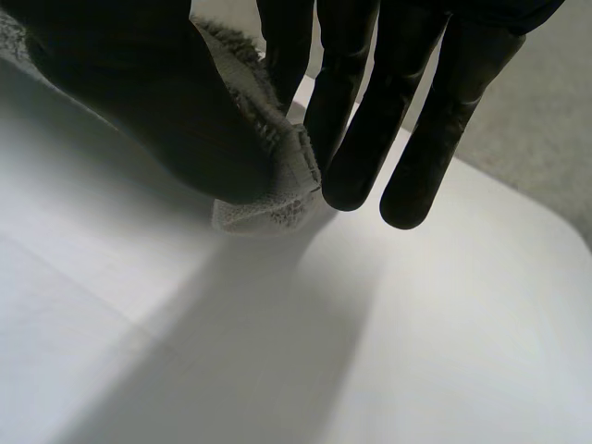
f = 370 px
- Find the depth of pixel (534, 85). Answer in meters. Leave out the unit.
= 0.514
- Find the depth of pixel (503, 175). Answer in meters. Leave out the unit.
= 0.583
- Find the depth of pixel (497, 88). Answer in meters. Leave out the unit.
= 0.533
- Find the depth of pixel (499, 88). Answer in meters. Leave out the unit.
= 0.532
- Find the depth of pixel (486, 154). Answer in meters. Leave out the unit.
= 0.578
